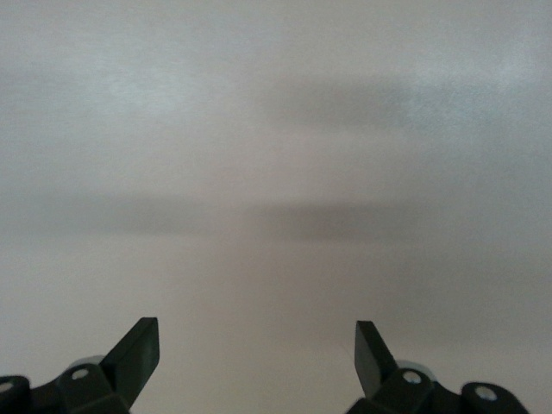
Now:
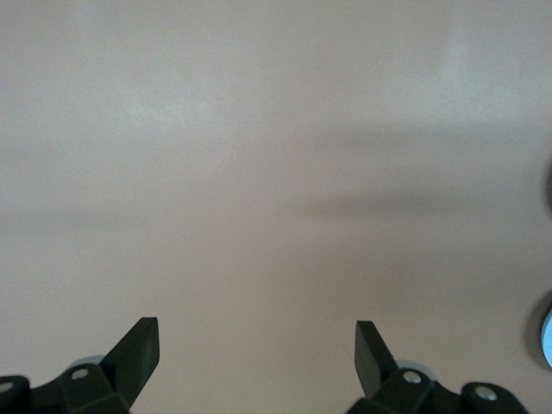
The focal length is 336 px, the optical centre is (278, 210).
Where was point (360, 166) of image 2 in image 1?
[335, 252]
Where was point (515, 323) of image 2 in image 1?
out of view
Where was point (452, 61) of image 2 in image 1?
[506, 90]
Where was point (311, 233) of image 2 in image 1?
[251, 344]
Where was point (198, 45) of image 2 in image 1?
[40, 21]
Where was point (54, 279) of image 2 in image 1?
out of view
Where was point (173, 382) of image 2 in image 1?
out of view
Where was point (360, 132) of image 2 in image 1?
[339, 198]
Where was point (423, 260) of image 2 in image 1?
hidden
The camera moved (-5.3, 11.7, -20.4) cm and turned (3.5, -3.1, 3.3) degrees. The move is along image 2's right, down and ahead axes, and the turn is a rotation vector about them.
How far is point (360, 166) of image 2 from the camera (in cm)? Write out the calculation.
Same point in image 1: (335, 252)
Lens distortion: small
Corrected for the turn = (335, 252) rotated by (-3.5, 3.1, -3.3) degrees = (357, 270)
Parallax in y = 270 - 166 = 104 px
Pixels from centre = 270 - 210 = 60 px
Depth = (focal length × move down - pixels from centre × move ahead) / parallax = (336 × 11.7 - 60 × (-20.4)) / 104 = (3931.2 - (-1224)) / 104 = 5155.2 / 104 = 49.6 cm
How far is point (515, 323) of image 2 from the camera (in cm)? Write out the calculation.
Same point in image 1: out of view, so can't triangulate
Depth ≈ 56.9 cm
